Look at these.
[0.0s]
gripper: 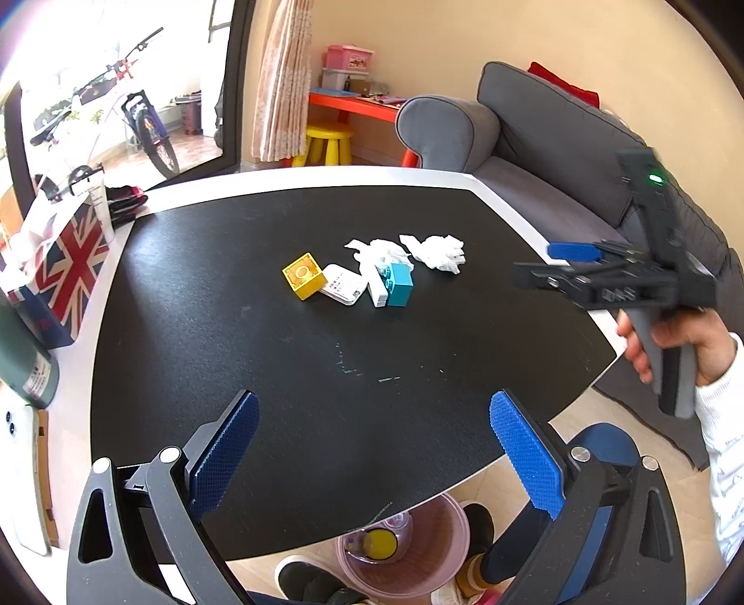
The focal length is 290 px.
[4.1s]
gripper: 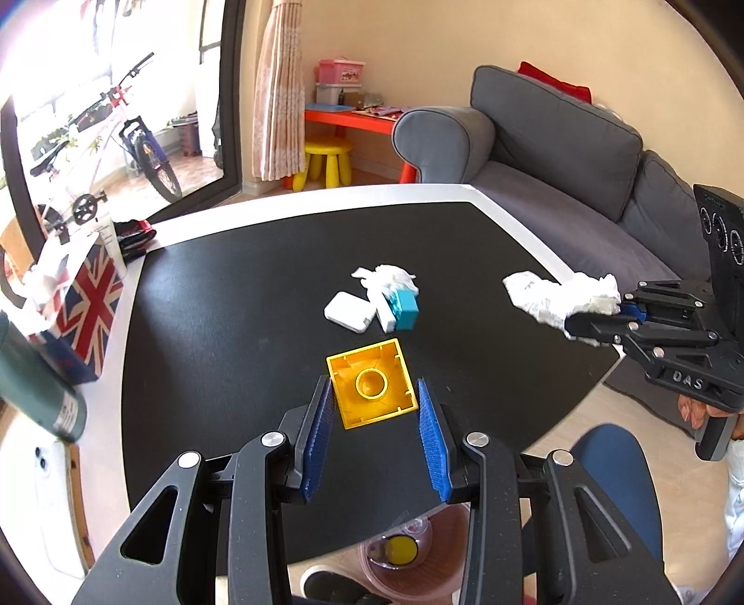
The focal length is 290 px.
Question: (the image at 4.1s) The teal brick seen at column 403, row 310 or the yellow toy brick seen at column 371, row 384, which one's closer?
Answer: the yellow toy brick

